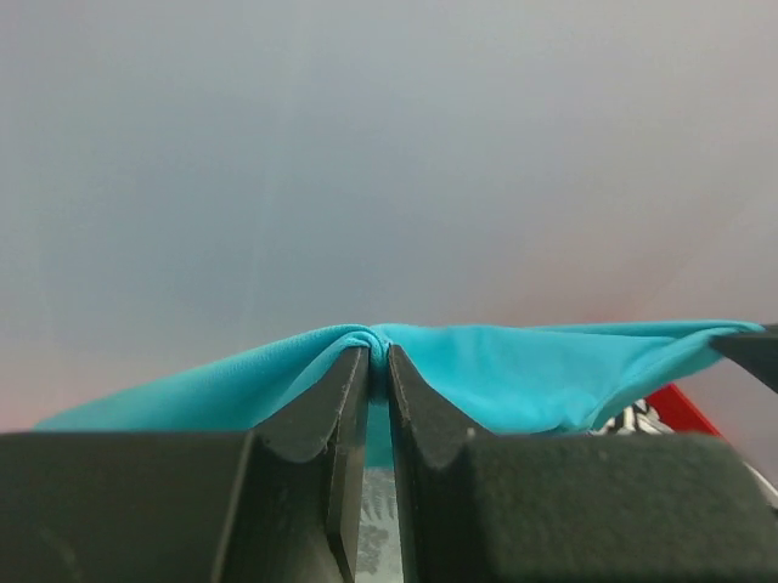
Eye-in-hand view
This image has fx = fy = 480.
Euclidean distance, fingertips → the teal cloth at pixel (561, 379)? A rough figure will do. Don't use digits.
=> Eighteen centimetres.
